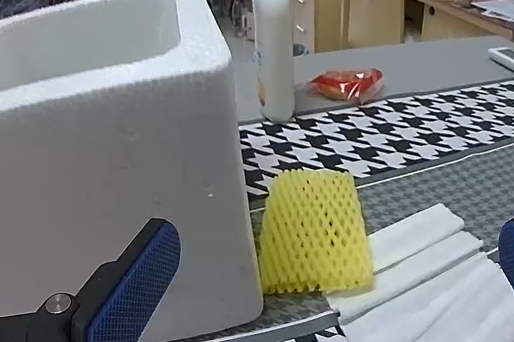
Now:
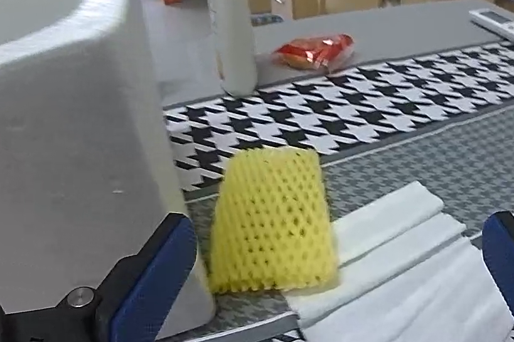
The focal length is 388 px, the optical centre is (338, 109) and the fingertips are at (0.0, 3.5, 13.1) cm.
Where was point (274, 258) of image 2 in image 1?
[318, 263]
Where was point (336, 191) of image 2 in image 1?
[370, 209]
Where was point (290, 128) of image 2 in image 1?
[326, 152]
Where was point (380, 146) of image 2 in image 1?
[407, 171]
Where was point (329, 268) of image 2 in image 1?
[366, 273]
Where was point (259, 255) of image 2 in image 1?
[305, 261]
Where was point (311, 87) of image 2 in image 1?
[344, 116]
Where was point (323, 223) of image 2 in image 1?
[360, 235]
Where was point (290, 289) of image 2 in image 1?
[331, 291]
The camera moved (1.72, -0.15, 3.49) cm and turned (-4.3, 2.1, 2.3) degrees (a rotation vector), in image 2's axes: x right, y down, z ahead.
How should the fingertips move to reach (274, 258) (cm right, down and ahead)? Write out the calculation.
Match in image 1: (318, 263)
Lens distortion: too large to triangulate
Estimated depth ≈ 19.4 cm
Right of the camera ≈ -3.4 cm
Down from the camera ≈ 8.0 cm
From the fingertips = (right, down, depth) - fingertips = (-3.4, 8.0, 19.4) - (0.0, 3.5, 13.1) = (-3.4, 4.5, 6.3) cm
Between the fingers? no
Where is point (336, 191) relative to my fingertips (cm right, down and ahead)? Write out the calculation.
Match in image 1: (370, 209)
Lens distortion: small
Corrected for the turn = (370, 209) rotated by (4.3, -2.1, -2.3) degrees = (359, 177)
Parallax in x = 359 - 336 = 23 px
Pixels from centre = 359 - 338 = 21 px
Depth = (focal length * move right - pixels from centre * move ahead) / parallax = (388 * 1.72 - 21 * 3.49) / 23 = (667.36 - 73.29) / 23 = 594.07 / 23 = 25.8 cm
Right of the camera ≈ -0.1 cm
Down from the camera ≈ 5.6 cm
From the fingertips = (right, down, depth) - fingertips = (-0.1, 5.6, 25.8) - (0.0, 3.5, 13.1) = (-0.1, 2.1, 12.7) cm
Between the fingers? no
